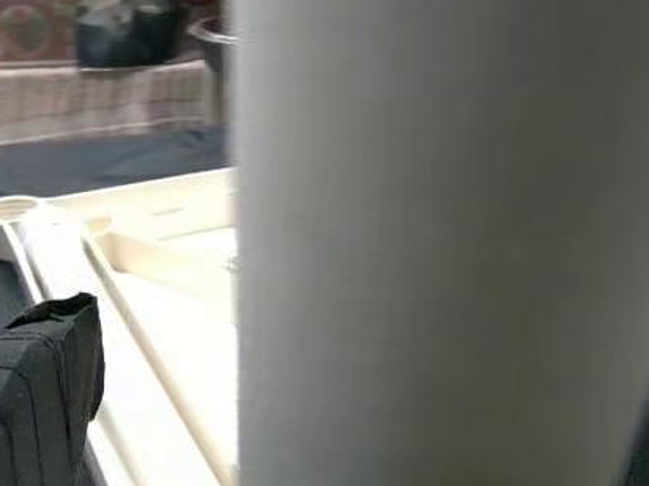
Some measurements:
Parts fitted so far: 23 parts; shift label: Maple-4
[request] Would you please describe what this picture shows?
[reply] A large, blurry grey surface fills much of the view, with a brightly lit cream-coloured object, a black gripper finger and some fabric-like surfaces visible to the left.
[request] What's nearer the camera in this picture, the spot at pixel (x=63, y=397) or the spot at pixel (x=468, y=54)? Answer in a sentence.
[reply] The spot at pixel (x=468, y=54) is in front.
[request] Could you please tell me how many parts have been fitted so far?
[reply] So far, 23 parts have been fitted.
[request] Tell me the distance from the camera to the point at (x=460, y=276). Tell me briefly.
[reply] Roughly 5.7 centimetres.
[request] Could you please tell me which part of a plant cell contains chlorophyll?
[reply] The chloroplast
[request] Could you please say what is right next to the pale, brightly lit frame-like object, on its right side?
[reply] A large, smooth grey surface
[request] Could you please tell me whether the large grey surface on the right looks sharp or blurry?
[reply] Blurry
